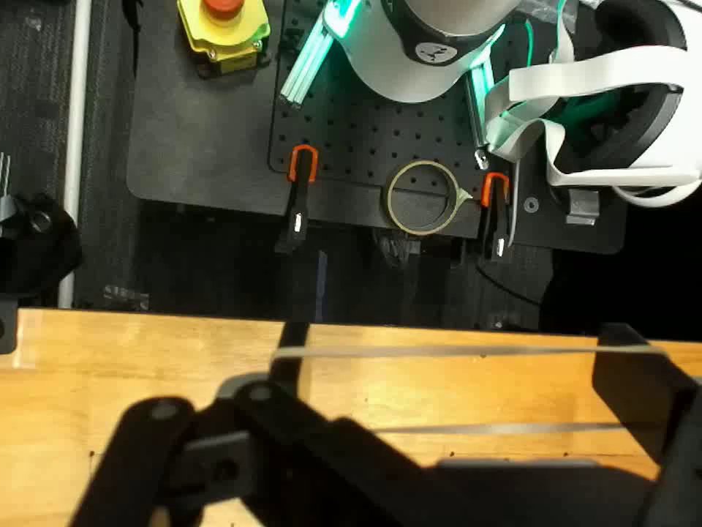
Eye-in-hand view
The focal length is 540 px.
what is distance of the tape roll at 423,228 to the camera
I need it in centimetres. Roughly is fine.
Answer: 63
How far does the emergency button at 224,36 lie from the point of view of this shot? I need it in centimetres. Roughly is fine.
Answer: 54
If you measured straight from the tape roll at 423,228 to the emergency button at 224,36 with a ruler, what would you get? I need it in centimetres. Roughly is fine.
Answer: 29
